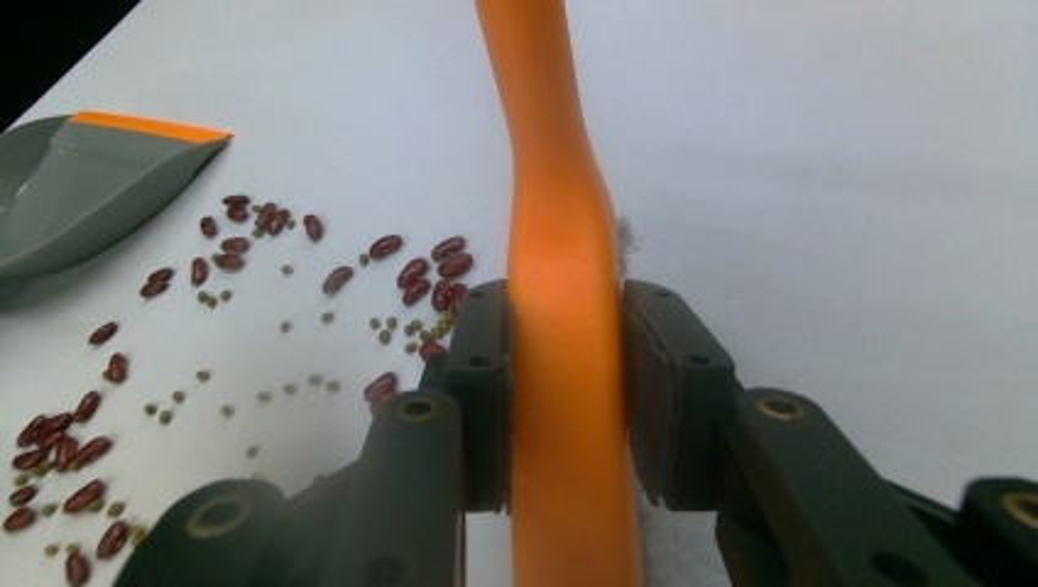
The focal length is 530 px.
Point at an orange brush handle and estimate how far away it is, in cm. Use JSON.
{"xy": [574, 524], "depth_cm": 8.4}
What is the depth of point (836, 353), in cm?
17.3
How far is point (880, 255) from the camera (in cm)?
18.5
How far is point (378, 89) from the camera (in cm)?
31.9
